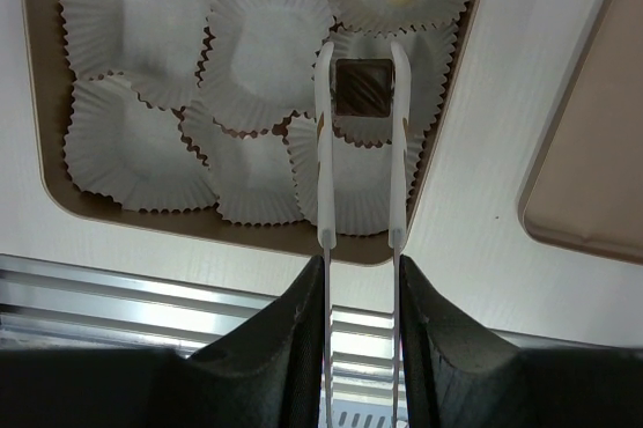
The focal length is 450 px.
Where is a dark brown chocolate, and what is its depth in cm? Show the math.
Location: (362, 87)
Endpoints: (335, 87), (392, 89)
Size in the image = sqrt((392 - 335)**2 + (89 - 87)**2) = 57 px
Real size ~ 2.5 cm
Distance from the camera = focal length * real size / size in the image = 450 * 2.5 / 57 = 19.7 cm
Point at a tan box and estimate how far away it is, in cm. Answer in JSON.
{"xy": [46, 155], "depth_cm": 21.6}
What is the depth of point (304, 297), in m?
0.107
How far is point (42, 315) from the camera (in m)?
0.320
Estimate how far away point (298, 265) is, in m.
0.311
